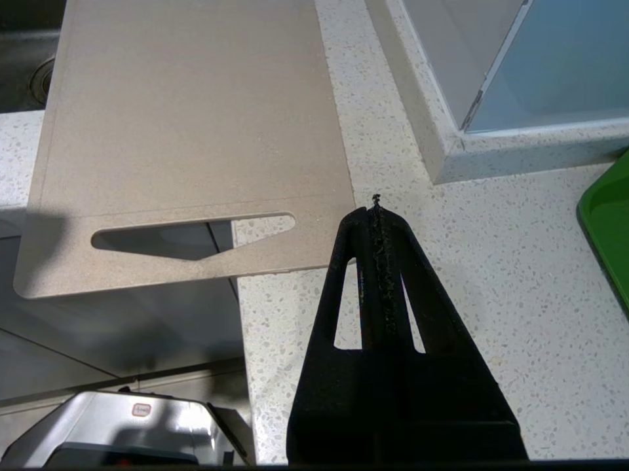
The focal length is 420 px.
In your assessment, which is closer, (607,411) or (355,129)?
(607,411)

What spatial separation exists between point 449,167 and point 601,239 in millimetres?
144

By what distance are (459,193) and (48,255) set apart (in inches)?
12.84

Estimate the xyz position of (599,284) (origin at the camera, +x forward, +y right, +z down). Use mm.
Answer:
(320, 225, 39)

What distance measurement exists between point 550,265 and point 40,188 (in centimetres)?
41.0

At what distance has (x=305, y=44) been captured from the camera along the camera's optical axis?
1.386ft

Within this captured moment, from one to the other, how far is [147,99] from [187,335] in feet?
1.694

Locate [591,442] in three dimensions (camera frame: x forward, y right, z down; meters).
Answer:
(0.267, 0.183, 0.137)

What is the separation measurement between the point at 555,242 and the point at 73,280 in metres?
0.374

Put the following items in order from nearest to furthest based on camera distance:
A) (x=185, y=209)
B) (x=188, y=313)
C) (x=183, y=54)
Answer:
(x=185, y=209) < (x=183, y=54) < (x=188, y=313)

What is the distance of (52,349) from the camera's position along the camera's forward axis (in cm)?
72.8

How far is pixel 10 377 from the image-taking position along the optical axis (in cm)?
83.6

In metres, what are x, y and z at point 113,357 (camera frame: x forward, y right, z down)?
(0.856, -0.405, 0.246)

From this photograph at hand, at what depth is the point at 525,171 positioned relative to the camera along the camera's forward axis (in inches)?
14.37

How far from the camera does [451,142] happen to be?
0.324 m

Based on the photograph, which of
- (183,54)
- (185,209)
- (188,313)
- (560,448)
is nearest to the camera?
(560,448)

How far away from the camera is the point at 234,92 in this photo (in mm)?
390

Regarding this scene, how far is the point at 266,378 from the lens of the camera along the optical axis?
0.283 m

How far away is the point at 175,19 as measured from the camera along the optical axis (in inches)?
16.81

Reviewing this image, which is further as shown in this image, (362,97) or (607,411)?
(362,97)

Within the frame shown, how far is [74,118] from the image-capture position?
0.369 m

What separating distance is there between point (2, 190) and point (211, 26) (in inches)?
9.52

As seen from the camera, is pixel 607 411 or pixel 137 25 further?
pixel 137 25
